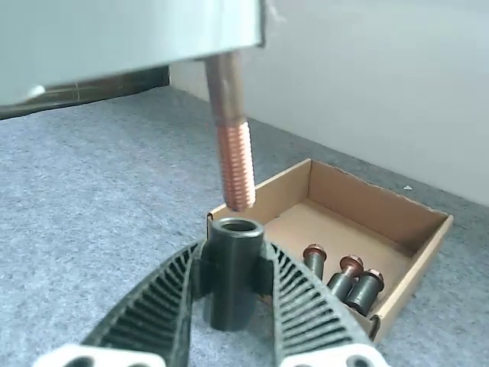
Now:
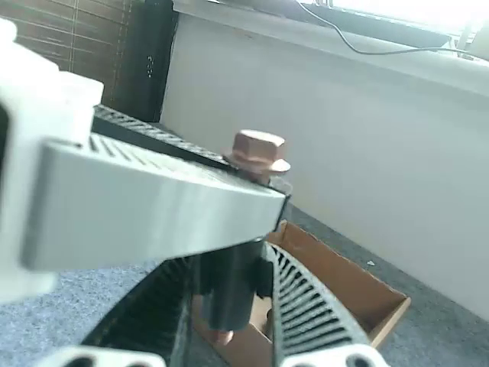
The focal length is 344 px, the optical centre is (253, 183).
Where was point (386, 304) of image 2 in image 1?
[427, 225]
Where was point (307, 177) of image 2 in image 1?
[328, 111]
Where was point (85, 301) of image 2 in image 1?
[125, 268]
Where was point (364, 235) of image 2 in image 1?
[397, 160]
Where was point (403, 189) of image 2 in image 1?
[433, 103]
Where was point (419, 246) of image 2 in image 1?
[458, 161]
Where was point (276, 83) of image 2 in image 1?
[279, 14]
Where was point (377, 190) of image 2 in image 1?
[405, 110]
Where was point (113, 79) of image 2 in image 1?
hidden
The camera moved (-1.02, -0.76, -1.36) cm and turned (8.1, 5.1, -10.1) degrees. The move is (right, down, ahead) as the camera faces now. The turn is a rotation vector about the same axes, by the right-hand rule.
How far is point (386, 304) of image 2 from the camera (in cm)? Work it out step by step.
In image 1: (427, 225)
Lens distortion: small
With the camera's turn undone = (427, 225) rotated by (-8.1, -5.1, 10.1) degrees = (381, 300)
Disparity in x = 381 − 386 = -5 px, too small to triangulate
Depth by eye ≈ 33.4 cm
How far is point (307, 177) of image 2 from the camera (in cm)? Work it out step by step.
In image 1: (328, 111)
Lens distortion: small
With the camera's turn undone = (328, 111) rotated by (-8.1, -5.1, 10.1) degrees = (302, 172)
Disparity in x = 302 − 307 = -5 px, too small to triangulate
Depth by eye ≈ 54.7 cm
